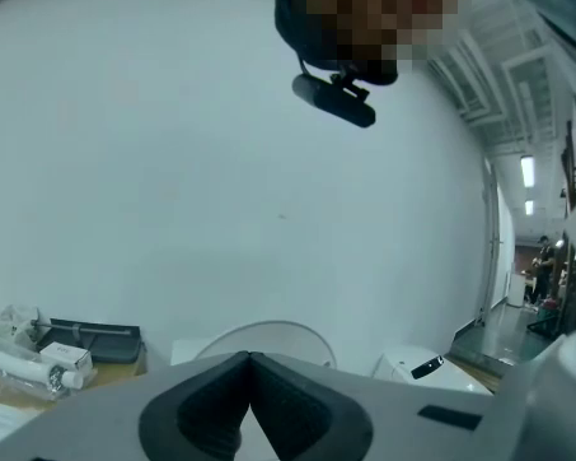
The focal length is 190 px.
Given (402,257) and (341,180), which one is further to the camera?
(402,257)

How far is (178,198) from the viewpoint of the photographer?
44.5 centimetres

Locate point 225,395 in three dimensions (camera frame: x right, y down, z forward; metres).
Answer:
(-0.026, 0.078, 0.067)

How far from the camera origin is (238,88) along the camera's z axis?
0.54 metres

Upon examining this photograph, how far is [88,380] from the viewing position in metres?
0.18

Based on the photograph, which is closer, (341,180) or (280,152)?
(280,152)

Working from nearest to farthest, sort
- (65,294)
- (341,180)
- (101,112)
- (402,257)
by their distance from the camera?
(65,294), (101,112), (341,180), (402,257)

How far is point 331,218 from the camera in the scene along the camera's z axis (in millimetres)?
662

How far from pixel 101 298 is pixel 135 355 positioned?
0.18 metres

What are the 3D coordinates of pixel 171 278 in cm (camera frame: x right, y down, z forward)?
(-29.8, 11.8, 42.0)

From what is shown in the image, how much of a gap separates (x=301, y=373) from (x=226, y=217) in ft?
1.54

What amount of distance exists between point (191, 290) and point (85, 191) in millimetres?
398

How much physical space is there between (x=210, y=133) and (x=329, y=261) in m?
0.54

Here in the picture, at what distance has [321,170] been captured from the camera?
0.66 meters

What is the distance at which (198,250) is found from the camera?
0.46 meters

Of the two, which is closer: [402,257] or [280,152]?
[280,152]

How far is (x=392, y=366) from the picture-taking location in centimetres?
69.7

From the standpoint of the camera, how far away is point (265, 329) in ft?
1.03

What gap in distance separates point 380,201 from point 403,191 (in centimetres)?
19.8

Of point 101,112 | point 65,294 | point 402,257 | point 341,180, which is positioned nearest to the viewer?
point 65,294

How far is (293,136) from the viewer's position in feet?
2.02

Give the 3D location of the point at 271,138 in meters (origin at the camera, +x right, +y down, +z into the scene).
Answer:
(-0.042, -0.286, 0.580)
